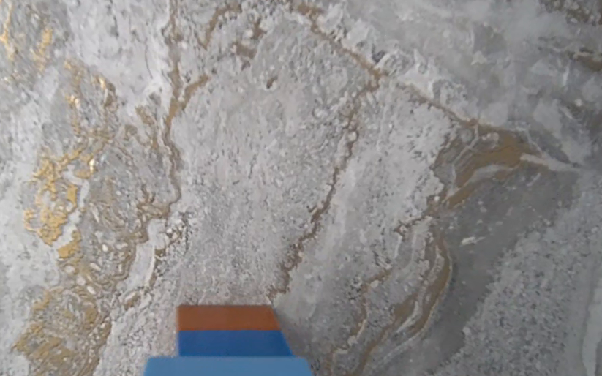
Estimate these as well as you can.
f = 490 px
Camera-to-point at (x=278, y=11) range? 6.0 inches or so.
From where the camera sits, does the point at (x=570, y=129) lie nearer than the point at (x=39, y=74)? True or false? false
Tell me if the point at (x=595, y=276) is beyond 5 inches from the camera. True or false? true
please estimate depth for the point at (x=66, y=17) I'd estimate 5.4 inches.
